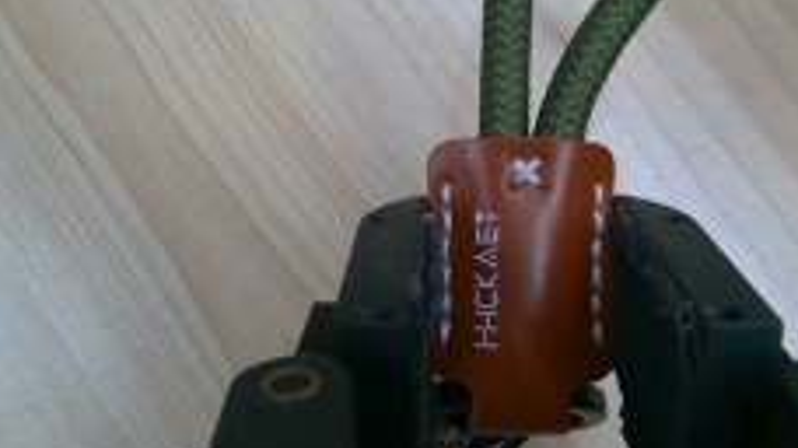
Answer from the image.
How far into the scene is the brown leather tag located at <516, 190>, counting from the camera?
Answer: 8.4 centimetres
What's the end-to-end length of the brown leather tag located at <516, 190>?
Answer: 3.2 centimetres
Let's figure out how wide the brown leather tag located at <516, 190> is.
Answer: 1.9 centimetres
